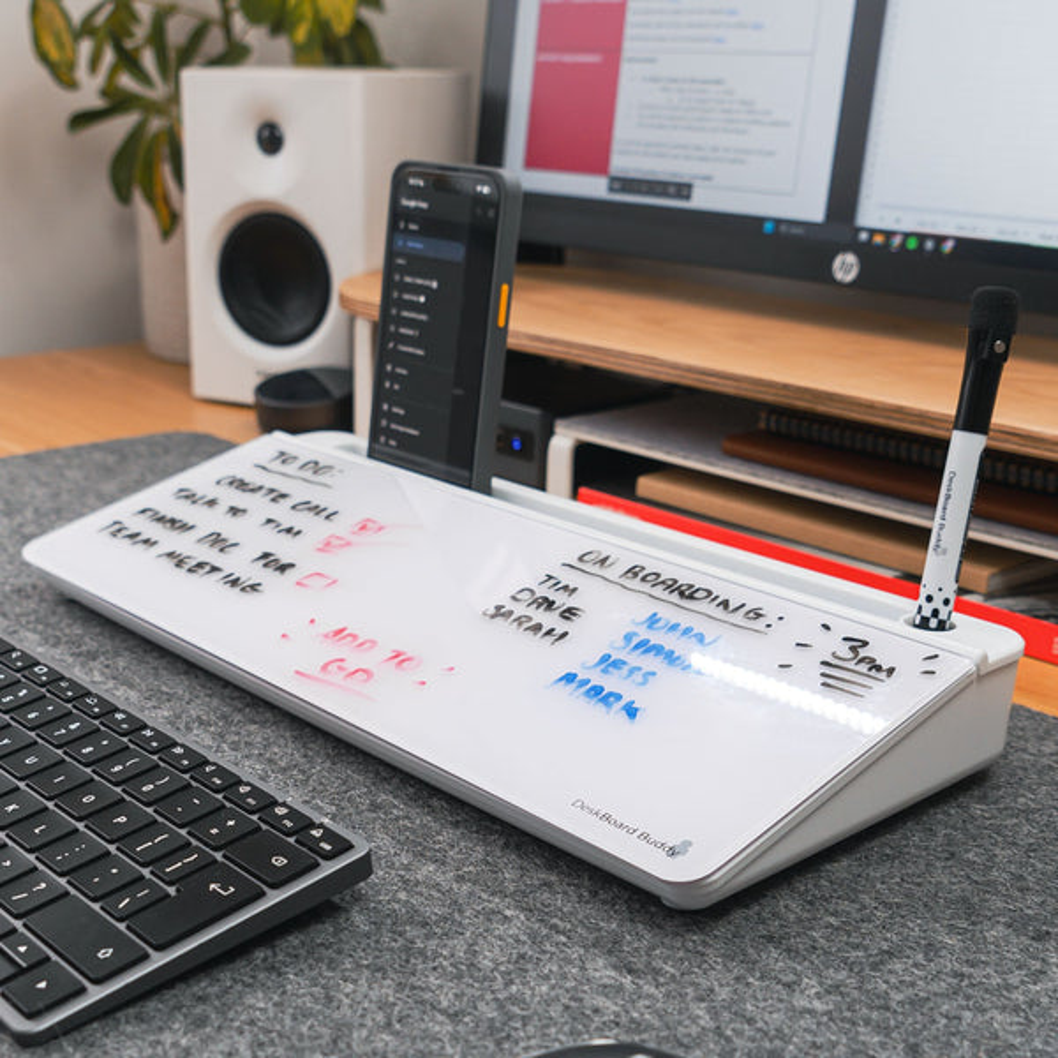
1. Order the speaker driver cone located at <274, 279> and the keyboard key located at <194, 905> by distance to the camera: which is closest?
The keyboard key is closest.
2. Depth to the white desktop speaker located at <293, 205>, please.
Estimated at 125.3 cm.
3. Need depth of the black electronic device located at <443, 321> from the camera.
It's 81.0 cm away.
